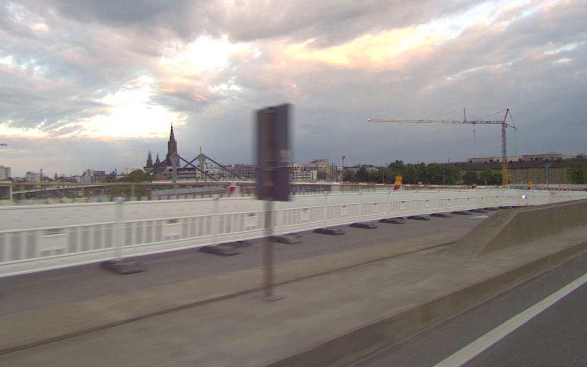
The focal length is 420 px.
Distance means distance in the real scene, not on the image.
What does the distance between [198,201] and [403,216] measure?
10.4m

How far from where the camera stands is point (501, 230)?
776 centimetres

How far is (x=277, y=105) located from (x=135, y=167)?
62.1m

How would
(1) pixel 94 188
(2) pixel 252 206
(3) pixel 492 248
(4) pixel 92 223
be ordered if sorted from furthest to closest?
1. (1) pixel 94 188
2. (2) pixel 252 206
3. (3) pixel 492 248
4. (4) pixel 92 223

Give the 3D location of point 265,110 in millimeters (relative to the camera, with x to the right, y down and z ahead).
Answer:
(-292, -724, 4355)

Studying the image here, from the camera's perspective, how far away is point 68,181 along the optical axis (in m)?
14.1

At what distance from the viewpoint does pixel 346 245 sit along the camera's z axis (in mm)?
9575

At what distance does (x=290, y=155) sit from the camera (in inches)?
164

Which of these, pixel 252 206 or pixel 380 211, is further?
pixel 380 211

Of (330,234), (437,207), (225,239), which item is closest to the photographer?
(225,239)

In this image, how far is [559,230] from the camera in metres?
10.0

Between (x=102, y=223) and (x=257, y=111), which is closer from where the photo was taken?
(x=257, y=111)

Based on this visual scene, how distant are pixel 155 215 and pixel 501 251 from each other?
18.9ft

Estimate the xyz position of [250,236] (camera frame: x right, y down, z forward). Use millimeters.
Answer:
(-964, 1117, 9235)

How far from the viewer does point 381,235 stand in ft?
37.8

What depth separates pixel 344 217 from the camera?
42.3 ft

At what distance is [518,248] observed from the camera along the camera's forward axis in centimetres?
767

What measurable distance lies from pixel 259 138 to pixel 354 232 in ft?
25.7

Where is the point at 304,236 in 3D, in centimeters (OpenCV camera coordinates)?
(26, 127, 1086)

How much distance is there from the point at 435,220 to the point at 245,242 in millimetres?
9282

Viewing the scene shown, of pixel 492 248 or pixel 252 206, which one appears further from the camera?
pixel 252 206

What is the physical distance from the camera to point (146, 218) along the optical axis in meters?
7.00

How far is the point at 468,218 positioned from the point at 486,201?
6.76 m
